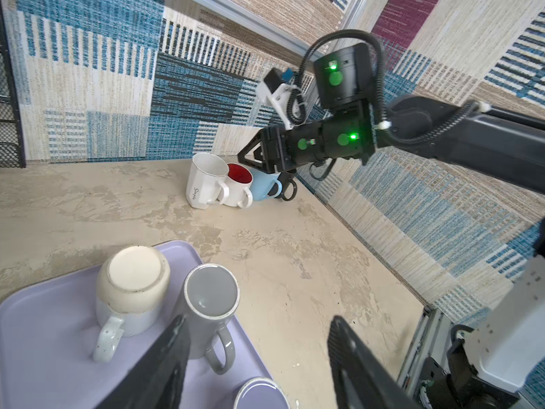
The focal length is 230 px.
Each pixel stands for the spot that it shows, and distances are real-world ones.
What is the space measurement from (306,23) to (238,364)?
31.73 inches

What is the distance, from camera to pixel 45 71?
15.23 inches

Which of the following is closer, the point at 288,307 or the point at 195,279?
the point at 195,279

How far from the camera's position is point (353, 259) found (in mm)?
696

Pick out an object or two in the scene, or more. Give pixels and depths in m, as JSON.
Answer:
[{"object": "cream mug", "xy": [135, 280], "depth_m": 0.283}, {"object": "tall grey mug", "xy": [210, 290], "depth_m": 0.300}]

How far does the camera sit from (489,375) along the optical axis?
0.36m

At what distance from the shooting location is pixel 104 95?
1.534 ft

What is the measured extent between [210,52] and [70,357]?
60.8cm

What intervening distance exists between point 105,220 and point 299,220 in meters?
0.49

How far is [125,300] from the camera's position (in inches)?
10.61

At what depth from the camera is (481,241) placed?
2.030 ft

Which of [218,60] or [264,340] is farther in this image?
[218,60]

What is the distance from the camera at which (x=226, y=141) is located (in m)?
0.77

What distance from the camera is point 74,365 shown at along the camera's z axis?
273mm

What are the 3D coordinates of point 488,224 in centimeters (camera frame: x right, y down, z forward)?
(53.8, 4.6, 60.4)

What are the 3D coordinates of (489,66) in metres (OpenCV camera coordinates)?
(0.512, -0.304, 0.559)

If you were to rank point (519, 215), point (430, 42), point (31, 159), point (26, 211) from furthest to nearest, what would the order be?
point (430, 42), point (519, 215), point (31, 159), point (26, 211)

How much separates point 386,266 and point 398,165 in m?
0.31
